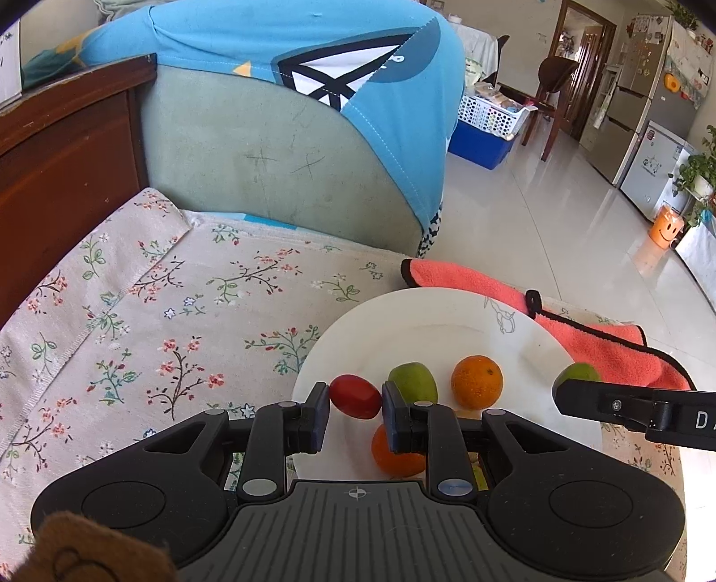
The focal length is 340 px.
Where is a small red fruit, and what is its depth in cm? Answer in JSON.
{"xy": [354, 396], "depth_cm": 14.2}
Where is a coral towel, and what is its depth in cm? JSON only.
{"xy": [604, 344], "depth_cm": 22.1}
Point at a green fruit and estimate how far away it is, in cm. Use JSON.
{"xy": [413, 383], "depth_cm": 18.3}
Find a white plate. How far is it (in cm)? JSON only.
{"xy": [424, 322], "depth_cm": 24.1}
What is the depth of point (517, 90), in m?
1.617
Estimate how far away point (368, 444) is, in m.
0.180
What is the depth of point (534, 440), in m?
0.079
